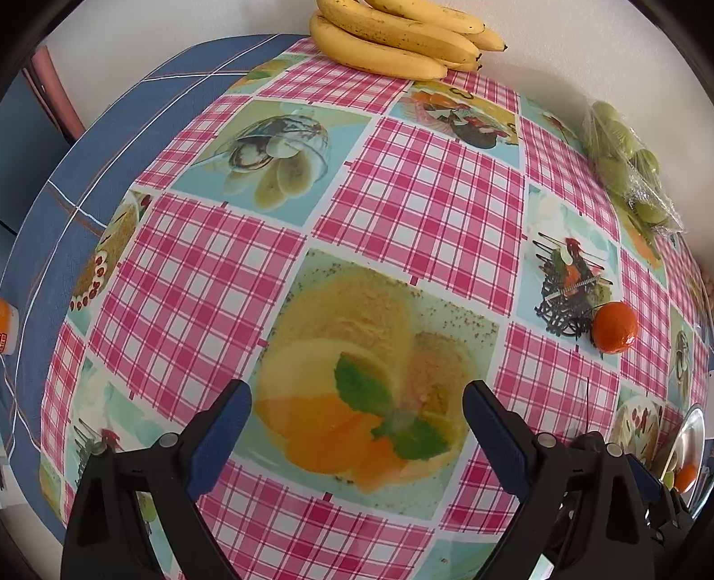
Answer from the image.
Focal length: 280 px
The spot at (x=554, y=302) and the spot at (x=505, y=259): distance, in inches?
~1.8 inches
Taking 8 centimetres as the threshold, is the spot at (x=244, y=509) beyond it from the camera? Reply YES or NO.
YES
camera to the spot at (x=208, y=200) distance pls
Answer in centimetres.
~15.7 centimetres
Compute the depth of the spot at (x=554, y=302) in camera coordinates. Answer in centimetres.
~14.8 centimetres
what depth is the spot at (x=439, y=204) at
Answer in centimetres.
~16.4 centimetres
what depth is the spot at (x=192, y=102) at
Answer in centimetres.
~20.5 centimetres
